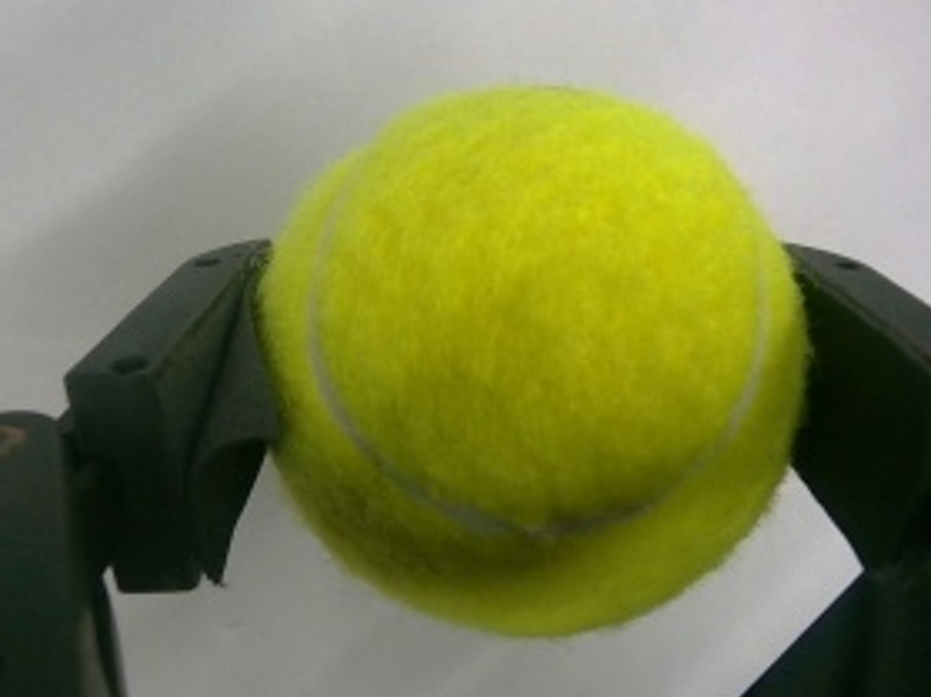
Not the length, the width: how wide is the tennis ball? 5.2 cm
